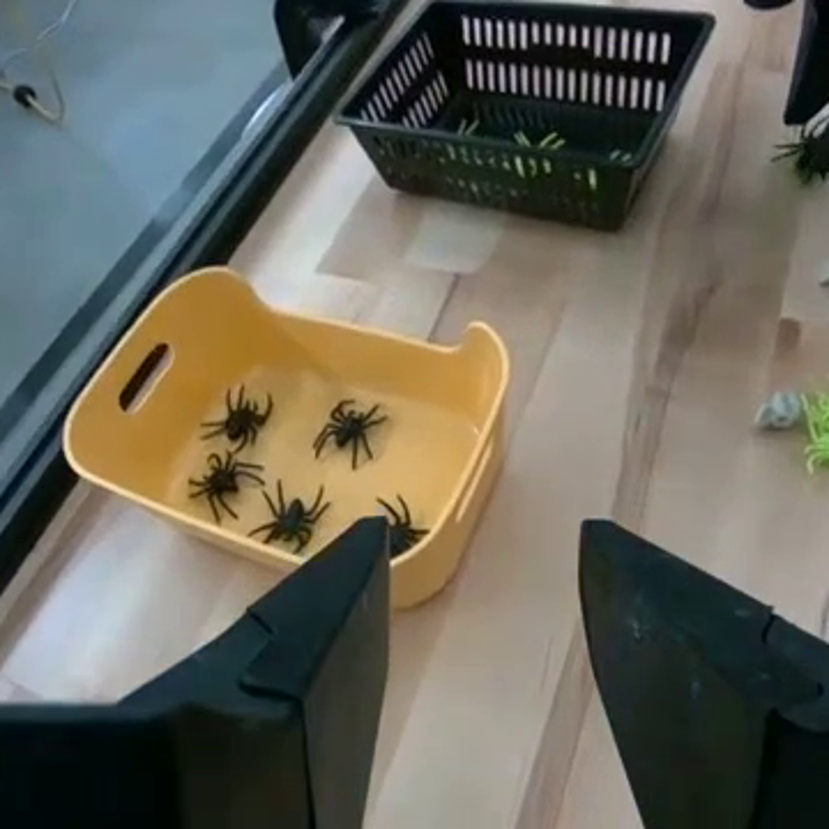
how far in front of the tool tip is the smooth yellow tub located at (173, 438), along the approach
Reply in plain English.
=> The axial distance from the jaws to the smooth yellow tub located at (173, 438) is 20.1 cm.
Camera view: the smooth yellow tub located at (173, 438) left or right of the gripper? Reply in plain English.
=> In the photo, the smooth yellow tub located at (173, 438) is found to the left of the gripper.
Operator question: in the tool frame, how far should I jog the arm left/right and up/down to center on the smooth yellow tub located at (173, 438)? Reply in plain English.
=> In the end effector's frame, pointing the fingers straight at the smooth yellow tub located at (173, 438) calls for a shift of 11.6 cm to the left and 6.1 cm down.
